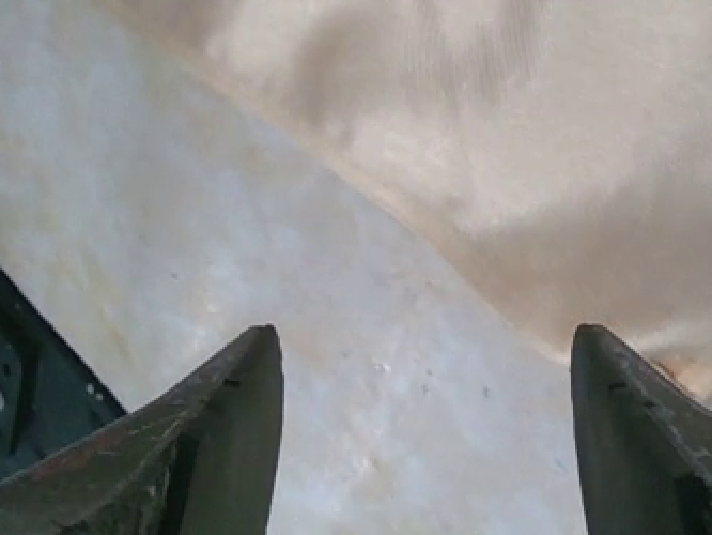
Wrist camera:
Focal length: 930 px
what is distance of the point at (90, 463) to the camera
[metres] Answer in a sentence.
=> The point at (90, 463) appears at a camera distance of 0.094 m.
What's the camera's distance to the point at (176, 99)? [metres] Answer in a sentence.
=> The distance between the lens and the point at (176, 99) is 0.312 m.
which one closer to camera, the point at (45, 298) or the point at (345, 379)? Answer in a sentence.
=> Between the point at (45, 298) and the point at (345, 379), the one more in the foreground is the point at (345, 379).
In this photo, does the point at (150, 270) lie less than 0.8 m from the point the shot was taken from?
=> yes
